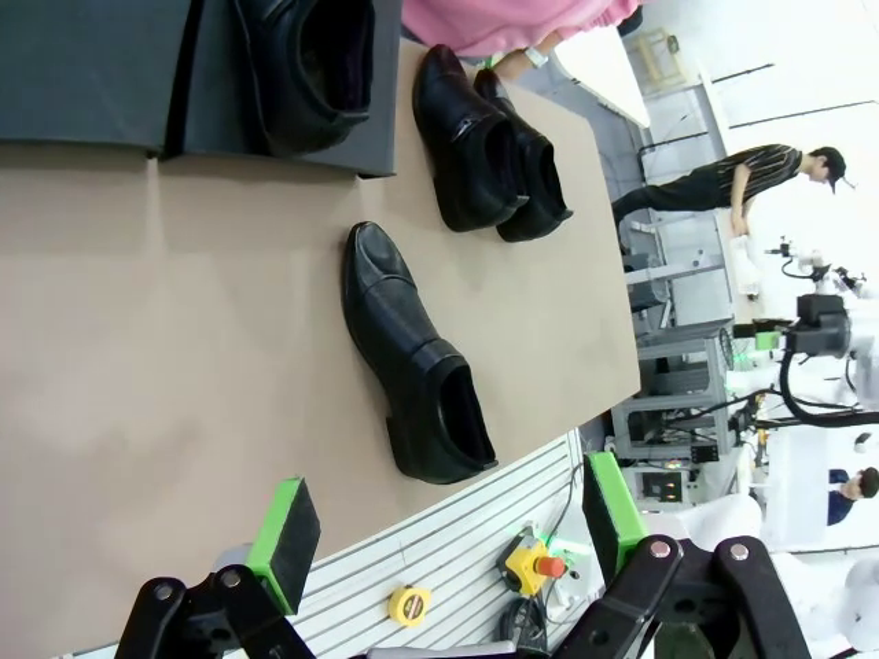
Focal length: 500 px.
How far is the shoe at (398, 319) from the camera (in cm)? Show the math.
Real span ~ 26.9 cm
Endpoints: (364, 222), (456, 481)
Span in the image = sqrt((456 - 364)**2 + (481 - 222)**2) = 275 px
Depth = focal length * real span / span in the image = 500 * 26.9 / 275 = 48.9 cm
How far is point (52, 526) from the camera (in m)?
0.267
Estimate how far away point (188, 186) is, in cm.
38.0
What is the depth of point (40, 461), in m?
0.270
